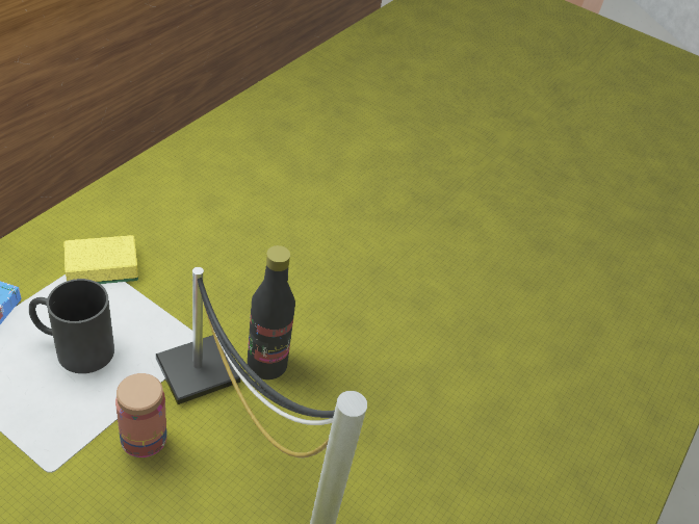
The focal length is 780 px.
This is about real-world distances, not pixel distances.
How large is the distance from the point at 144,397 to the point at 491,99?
1114 mm

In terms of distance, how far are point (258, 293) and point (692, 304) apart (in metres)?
0.797

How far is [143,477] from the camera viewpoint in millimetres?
1010

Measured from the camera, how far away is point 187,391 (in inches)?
42.91

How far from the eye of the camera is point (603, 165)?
5.373ft

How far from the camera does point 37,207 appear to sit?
165.8 cm

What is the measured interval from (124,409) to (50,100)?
2.714ft

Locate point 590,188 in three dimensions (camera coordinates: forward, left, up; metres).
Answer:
(1.576, -0.482, 0.147)

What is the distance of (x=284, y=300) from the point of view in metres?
1.041

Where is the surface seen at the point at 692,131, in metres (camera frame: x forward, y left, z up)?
(1.779, -0.774, 0.295)

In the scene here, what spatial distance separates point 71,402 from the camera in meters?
1.069

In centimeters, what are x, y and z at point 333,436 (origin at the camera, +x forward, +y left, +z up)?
(69.2, 1.4, -15.4)

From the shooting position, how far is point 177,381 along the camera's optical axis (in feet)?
3.607

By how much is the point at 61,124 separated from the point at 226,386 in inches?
30.71

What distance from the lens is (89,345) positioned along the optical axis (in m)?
1.066

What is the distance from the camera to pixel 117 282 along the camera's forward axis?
1.228 m

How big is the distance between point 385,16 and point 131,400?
1.323 metres

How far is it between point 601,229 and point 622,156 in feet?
0.862
